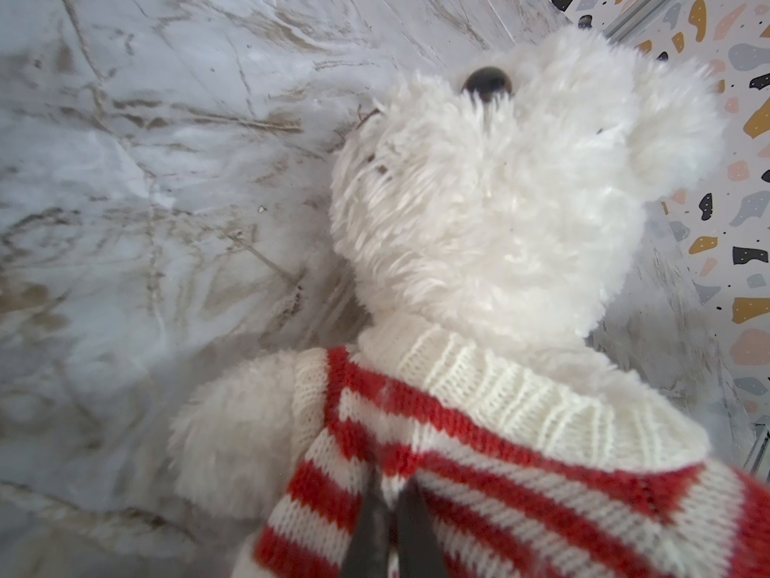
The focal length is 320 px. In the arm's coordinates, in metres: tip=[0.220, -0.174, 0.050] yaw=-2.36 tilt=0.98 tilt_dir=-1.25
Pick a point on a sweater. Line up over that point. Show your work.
Sweater: at (571, 480)
Where the gripper would land: (388, 492)
Gap right in the image ≈ 0.020 m
Gap up in the image ≈ 0.006 m
Image right, in the arm's axes = (cos(yaw), sin(yaw)) = (cos(-2.36), sin(-2.36)) = (-0.710, -0.704)
Image up, in the arm's axes = (-sin(yaw), cos(yaw)) = (0.704, -0.710)
Move = gap right * image right + gap up * image up = 0.020 * (-0.710, -0.704) + 0.006 * (0.704, -0.710) = (-0.010, -0.018) m
New position = tip + move = (0.220, -0.174) + (-0.010, -0.018) = (0.210, -0.192) m
Length of the move = sqrt((-0.010)^2 + (-0.018)^2) = 0.021 m
Lined up already (within 0.02 m)? 0.021 >= 0.02, so no
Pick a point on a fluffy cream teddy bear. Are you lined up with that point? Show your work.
Fluffy cream teddy bear: at (498, 173)
Where the gripper would land: (388, 492)
Gap right in the image ≈ 0.012 m
Gap up in the image ≈ 0.083 m
Image right, in the arm's axes = (cos(yaw), sin(yaw)) = (cos(-2.36), sin(-2.36)) = (-0.710, -0.704)
Image up, in the arm's axes = (-sin(yaw), cos(yaw)) = (0.704, -0.710)
Move = gap right * image right + gap up * image up = 0.012 * (-0.710, -0.704) + 0.083 * (0.704, -0.710) = (0.050, -0.067) m
New position = tip + move = (0.220, -0.174) + (0.050, -0.067) = (0.270, -0.241) m
Length of the move = sqrt(0.050^2 + (-0.067)^2) = 0.084 m
Lined up (within 0.02 m)? 0.084 >= 0.02, so no
